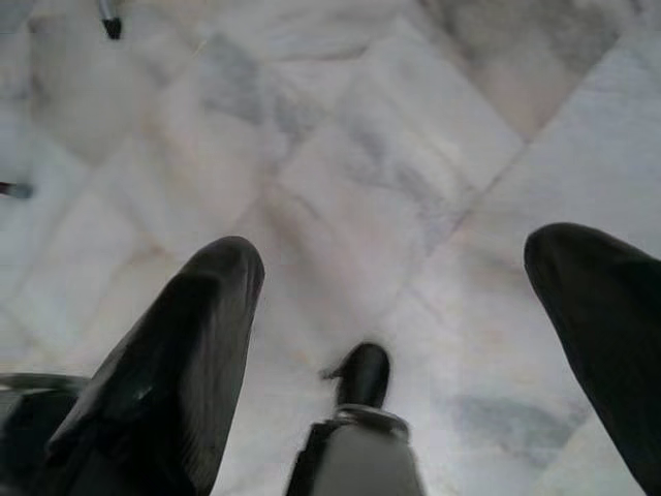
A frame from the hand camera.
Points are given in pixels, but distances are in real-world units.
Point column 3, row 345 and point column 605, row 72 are 43.6 inches apart.
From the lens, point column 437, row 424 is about 24.9 inches away.
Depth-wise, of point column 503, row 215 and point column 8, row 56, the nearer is point column 503, row 215.
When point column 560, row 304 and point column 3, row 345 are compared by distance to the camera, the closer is point column 560, row 304.
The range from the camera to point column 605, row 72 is 26.3 inches.
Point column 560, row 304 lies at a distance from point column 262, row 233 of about 24.6 inches.
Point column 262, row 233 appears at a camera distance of 27.2 inches.
